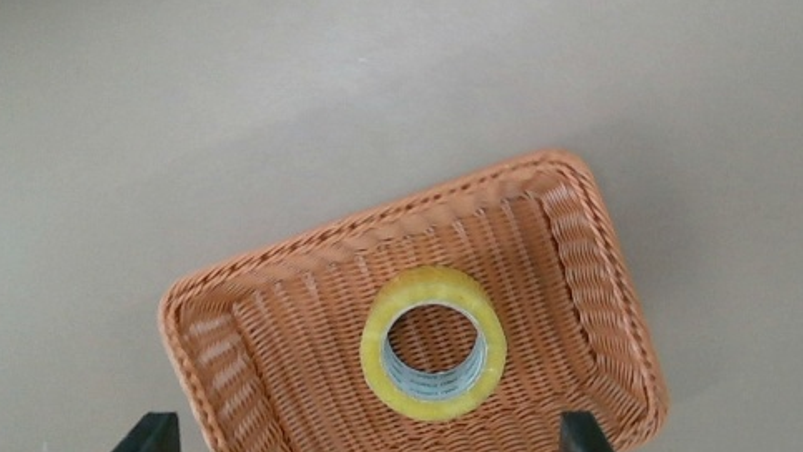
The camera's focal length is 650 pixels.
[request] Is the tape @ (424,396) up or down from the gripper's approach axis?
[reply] down
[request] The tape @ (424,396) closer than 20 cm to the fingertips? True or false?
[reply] false
